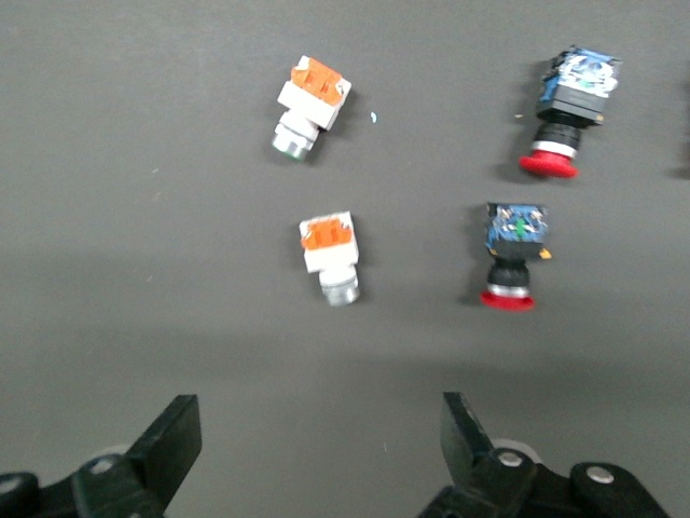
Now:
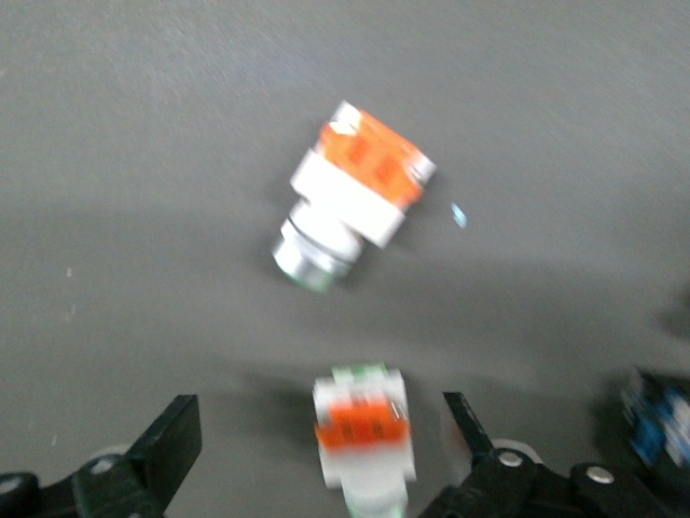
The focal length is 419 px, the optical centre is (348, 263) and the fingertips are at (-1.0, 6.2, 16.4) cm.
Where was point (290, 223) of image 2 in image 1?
[280, 124]
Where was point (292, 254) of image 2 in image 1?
[283, 141]
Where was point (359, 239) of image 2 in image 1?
[316, 127]
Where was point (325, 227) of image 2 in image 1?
[298, 122]
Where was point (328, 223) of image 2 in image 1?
[299, 120]
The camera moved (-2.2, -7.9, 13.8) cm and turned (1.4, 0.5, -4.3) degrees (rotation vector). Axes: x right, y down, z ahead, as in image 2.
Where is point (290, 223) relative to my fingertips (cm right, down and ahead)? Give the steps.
Same point in image 1: (280, 124)
Lens distortion: small
Corrected for the turn = (280, 124) rotated by (-1.4, -0.5, 4.3) degrees = (287, 130)
Disparity in y = 130 - 223 = -93 px
Pixels from centre = 130 - 263 = -133 px
Depth = (focal length * move down - pixels from centre * move ahead) / disparity = (419 * (-7.9) - (-133) * 13.8) / (-93) = (-3310.1 - (-1835.4)) / (-93) = -1474.7 / (-93) = 15.9 cm
Right of the camera = (x - centre x) * depth / focal length = (290 - 348) * 15.9 / 419 = -2.2 cm
Down from the camera = (y - centre y) * depth / focal length = (223 - 263) * 15.9 / 419 = -1.5 cm
Offset = (right, down, depth) - fingertips = (-2.2, -1.5, 15.9) - (-1.0, 6.2, 16.4) = (-1.2, -7.7, -0.5) cm
Would closing now pinch that exact spot? no
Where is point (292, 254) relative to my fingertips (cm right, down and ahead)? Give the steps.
Same point in image 1: (283, 141)
Lens distortion: small
Corrected for the turn = (283, 141) rotated by (-1.4, -0.5, 4.3) degrees = (289, 147)
Disparity in y = 147 - 254 = -107 px
Pixels from centre = 147 - 263 = -116 px
Depth = (focal length * move down - pixels from centre * move ahead) / disparity = (419 * (-7.9) - (-116) * 13.8) / (-107) = (-3310.1 - (-1600.8)) / (-107) = -1709.3 / (-107) = 16.0 cm
Right of the camera = (x - centre x) * depth / focal length = (292 - 348) * 16.0 / 419 = -2.1 cm
Down from the camera = (y - centre y) * depth / focal length = (254 - 263) * 16.0 / 419 = -0.3 cm
Offset = (right, down, depth) - fingertips = (-2.1, -0.3, 16.0) - (-1.0, 6.2, 16.4) = (-1.1, -6.5, -0.4) cm
Would closing now pinch that exact spot? no
